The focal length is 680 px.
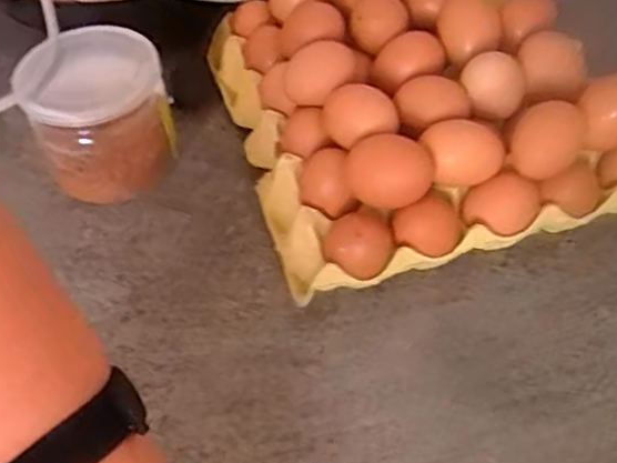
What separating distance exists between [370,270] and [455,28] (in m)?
0.219

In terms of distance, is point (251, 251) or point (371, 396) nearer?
point (371, 396)

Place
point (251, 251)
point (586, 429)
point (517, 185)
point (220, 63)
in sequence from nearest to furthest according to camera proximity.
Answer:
point (586, 429) → point (517, 185) → point (251, 251) → point (220, 63)

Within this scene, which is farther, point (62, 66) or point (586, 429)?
point (62, 66)

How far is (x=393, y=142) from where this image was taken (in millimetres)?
406

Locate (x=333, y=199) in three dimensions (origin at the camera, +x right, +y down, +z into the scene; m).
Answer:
(0.016, -0.021, 0.446)

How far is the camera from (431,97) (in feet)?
1.468

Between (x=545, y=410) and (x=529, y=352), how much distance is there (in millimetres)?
38

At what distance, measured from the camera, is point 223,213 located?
0.499 meters

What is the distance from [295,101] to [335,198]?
84 millimetres

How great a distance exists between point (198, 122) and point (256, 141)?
0.074 meters

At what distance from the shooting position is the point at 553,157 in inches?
17.85

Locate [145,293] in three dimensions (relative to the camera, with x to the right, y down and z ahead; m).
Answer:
(-0.111, 0.042, 0.459)

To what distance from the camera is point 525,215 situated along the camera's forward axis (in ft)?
1.418

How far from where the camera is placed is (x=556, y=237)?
474mm

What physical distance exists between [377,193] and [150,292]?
0.167 metres

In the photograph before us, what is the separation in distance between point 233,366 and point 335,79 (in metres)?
0.203

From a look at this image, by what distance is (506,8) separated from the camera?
0.500 metres

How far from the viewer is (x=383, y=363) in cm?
41.7

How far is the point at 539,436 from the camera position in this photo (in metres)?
0.385

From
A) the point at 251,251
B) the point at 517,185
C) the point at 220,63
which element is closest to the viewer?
the point at 517,185

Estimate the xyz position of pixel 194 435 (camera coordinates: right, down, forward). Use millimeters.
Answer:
(-67, 120, 391)

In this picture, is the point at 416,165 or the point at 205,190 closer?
the point at 416,165
